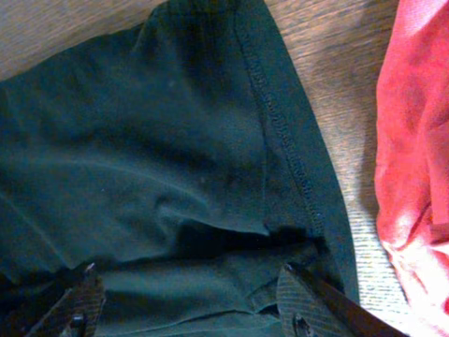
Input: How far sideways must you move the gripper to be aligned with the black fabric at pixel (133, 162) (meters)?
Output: Left: 0.036 meters.
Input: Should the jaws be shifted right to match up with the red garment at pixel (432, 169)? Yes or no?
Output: Yes.
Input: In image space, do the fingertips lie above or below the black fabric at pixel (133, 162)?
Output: Below.
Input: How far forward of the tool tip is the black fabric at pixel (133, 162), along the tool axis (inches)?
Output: 4.3 inches.
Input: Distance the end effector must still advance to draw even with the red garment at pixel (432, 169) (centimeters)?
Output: 2.2 centimeters.
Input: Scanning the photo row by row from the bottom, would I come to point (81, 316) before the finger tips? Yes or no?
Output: Yes.
